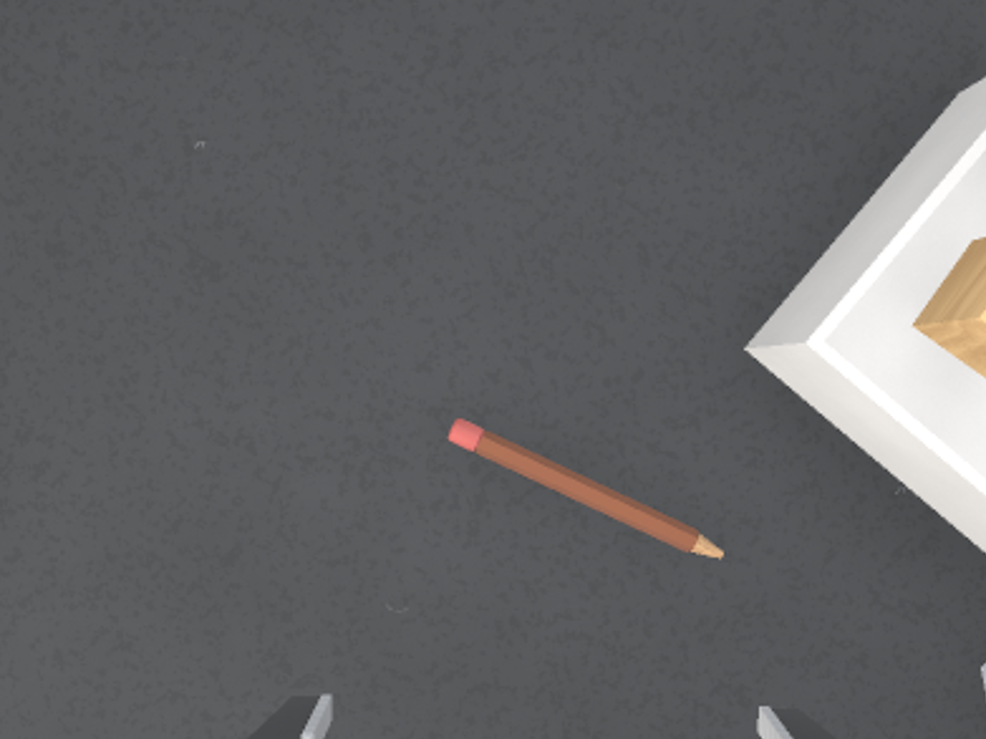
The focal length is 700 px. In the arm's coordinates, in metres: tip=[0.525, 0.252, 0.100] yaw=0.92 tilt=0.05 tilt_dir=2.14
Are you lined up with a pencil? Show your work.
Pencil: at (581, 490)
Spot straight below the gripper: (517, 549)
Offset right in the picture: about 0.023 m
Offset up in the picture: about 0.025 m
Picture right, in the arm's axes = (cos(yaw), sin(yaw)) = (cos(0.92), sin(0.92)) = (0.606, 0.796)
Picture up, in the arm's axes = (-sin(yaw), cos(yaw)) = (-0.796, 0.606)
Move = offset right * picture right + offset up * picture up = 0.023 * (0.606, 0.796) + 0.025 * (-0.796, 0.606) = (-0.006, 0.033) m
New position = tip + move = (0.525, 0.252) + (-0.006, 0.033) = (0.519, 0.285) m
Distance to move = sqrt((-0.006)^2 + 0.033^2) = 0.034 m
Lined up (within 0.02 m)? 0.034 >= 0.02, so no
